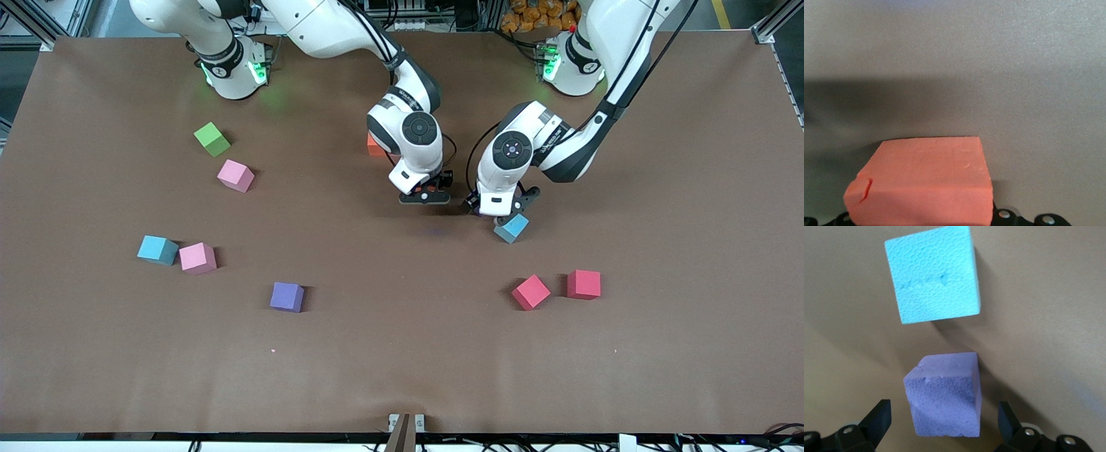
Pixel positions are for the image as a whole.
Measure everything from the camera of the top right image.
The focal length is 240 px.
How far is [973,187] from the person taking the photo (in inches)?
3.74

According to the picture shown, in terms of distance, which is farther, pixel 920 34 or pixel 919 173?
pixel 920 34

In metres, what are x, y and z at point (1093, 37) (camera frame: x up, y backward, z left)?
(0.044, -0.136, -0.081)

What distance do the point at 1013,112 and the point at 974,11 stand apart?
0.216 feet

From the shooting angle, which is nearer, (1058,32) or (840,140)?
(1058,32)

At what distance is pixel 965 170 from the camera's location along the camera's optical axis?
0.109 metres

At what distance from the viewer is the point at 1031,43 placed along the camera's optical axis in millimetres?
139

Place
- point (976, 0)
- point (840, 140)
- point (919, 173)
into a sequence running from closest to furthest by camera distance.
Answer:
point (919, 173) < point (976, 0) < point (840, 140)

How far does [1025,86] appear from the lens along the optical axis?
0.145m

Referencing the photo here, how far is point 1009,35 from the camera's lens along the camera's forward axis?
0.138m

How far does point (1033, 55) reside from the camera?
5.52 inches

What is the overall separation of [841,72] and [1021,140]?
0.124m

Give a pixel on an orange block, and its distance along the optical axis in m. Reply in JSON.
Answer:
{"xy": [920, 191], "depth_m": 0.095}

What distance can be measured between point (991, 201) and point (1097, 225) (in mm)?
115

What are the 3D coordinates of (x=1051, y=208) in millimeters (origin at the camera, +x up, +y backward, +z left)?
(-65, -164, -66)

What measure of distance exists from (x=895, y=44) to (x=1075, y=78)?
0.113 metres

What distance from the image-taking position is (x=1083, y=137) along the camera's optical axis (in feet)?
0.496

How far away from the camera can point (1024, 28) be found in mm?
137
